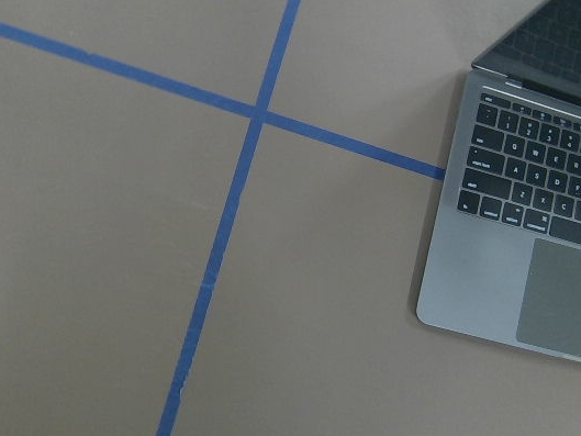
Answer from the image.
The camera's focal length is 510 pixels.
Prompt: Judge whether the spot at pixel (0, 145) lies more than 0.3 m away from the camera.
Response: yes

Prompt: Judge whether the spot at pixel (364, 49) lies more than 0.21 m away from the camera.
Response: yes

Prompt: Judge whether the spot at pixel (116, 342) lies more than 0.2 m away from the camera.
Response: yes

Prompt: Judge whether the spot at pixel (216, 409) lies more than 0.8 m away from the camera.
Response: no

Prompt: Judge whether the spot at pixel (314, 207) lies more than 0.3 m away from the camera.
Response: yes

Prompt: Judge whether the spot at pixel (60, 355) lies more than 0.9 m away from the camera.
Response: no

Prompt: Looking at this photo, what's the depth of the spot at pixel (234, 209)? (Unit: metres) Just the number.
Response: 0.391

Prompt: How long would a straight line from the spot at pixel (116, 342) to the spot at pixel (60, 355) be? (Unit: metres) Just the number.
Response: 0.039

